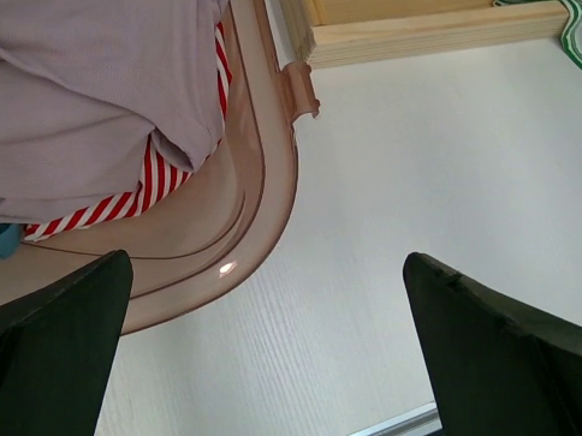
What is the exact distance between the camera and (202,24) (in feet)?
1.043

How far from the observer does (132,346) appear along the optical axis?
35.5cm

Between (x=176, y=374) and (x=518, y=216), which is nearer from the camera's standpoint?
(x=176, y=374)

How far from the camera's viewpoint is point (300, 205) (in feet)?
1.336

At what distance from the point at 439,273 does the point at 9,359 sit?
3.86 inches

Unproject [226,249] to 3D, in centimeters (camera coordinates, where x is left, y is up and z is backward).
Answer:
(4.1, -2.0, -30.0)

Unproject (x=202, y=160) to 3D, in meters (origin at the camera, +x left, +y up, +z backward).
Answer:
(0.063, 0.041, -0.334)

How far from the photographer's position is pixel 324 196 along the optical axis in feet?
1.360

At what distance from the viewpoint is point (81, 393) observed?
109 mm

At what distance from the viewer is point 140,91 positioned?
0.914 feet

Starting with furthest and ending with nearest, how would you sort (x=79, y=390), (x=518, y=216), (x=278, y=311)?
(x=518, y=216) > (x=278, y=311) > (x=79, y=390)

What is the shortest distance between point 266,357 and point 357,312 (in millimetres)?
86

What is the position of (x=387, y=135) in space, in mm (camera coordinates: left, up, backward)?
(-91, 78, -441)

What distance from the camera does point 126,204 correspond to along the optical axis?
335 mm

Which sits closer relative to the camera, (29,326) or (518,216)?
(29,326)

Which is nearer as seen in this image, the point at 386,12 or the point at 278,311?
the point at 278,311

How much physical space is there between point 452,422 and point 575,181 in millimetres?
462

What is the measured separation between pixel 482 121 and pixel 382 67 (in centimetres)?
11.6

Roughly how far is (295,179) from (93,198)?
136mm

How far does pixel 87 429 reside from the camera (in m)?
0.113

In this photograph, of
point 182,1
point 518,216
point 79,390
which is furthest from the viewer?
point 518,216

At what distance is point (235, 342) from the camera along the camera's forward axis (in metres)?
0.374

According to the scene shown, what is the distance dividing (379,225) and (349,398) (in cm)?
14.9
